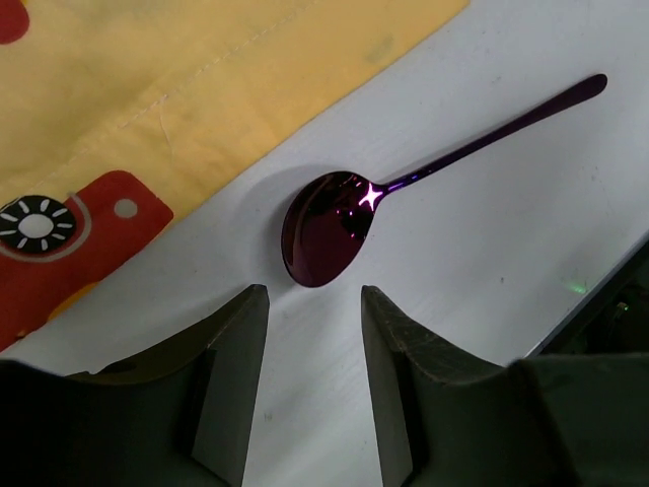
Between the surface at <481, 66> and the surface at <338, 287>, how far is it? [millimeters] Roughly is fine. 116 millimeters
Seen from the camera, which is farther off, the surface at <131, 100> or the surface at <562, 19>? the surface at <562, 19>
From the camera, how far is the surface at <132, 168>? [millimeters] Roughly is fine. 120 millimeters
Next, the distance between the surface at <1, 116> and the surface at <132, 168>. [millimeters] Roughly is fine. 33 millimeters
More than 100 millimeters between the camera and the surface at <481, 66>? yes
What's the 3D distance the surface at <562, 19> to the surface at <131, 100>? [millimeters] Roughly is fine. 197 millimeters
